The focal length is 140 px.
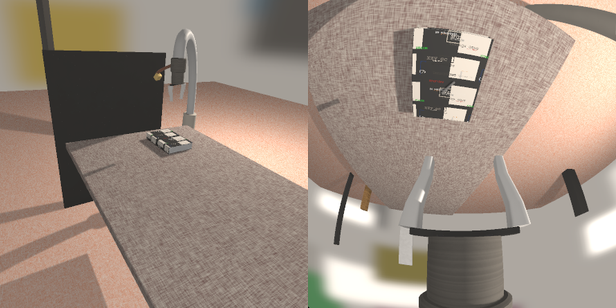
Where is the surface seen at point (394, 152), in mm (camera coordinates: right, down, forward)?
(-256, -2, 494)

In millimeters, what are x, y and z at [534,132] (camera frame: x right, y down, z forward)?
(754, -216, 1322)

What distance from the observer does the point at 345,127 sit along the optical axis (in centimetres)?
36.8

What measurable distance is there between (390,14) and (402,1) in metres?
0.035

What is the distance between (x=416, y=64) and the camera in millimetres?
214

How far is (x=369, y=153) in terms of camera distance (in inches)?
19.51

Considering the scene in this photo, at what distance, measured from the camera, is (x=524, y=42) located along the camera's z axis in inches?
7.85

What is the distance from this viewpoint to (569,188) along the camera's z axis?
200.9cm

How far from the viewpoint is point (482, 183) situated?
2.323m

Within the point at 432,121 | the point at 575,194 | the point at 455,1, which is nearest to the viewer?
the point at 455,1

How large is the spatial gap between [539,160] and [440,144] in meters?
1.789

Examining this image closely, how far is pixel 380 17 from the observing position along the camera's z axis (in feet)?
0.463

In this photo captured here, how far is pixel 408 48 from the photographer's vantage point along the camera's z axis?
0.210 m

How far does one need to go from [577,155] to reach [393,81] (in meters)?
2.592

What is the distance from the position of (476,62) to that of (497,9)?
0.391ft

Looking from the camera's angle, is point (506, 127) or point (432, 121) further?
point (506, 127)

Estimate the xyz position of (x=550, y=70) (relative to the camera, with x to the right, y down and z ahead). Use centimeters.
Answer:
(21.0, -19.5, 24.4)

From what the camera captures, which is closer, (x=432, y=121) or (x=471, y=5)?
(x=471, y=5)

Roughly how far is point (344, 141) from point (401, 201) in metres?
0.750

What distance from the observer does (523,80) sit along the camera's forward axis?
274 millimetres

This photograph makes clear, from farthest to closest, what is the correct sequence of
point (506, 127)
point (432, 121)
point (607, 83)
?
point (607, 83) → point (506, 127) → point (432, 121)

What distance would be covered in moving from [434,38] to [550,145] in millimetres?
1771
